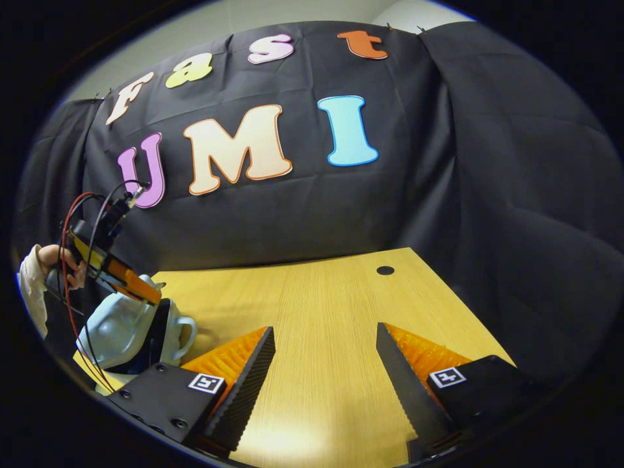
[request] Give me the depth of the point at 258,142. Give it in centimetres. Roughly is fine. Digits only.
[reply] 59
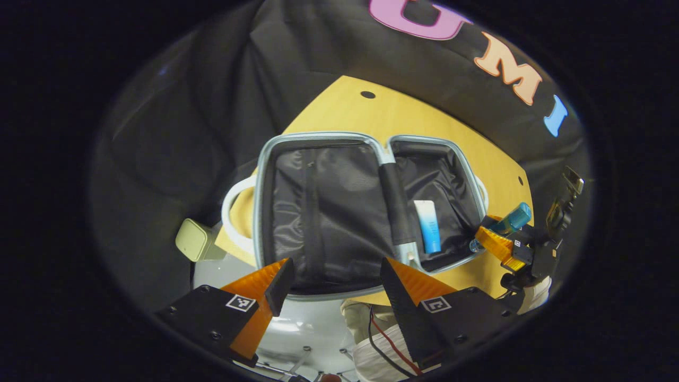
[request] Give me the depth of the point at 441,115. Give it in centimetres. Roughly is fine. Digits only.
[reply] 54
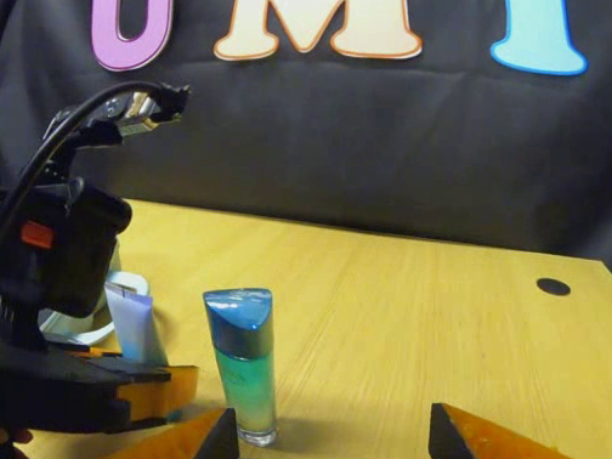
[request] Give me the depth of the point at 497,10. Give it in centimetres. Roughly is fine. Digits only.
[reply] 48
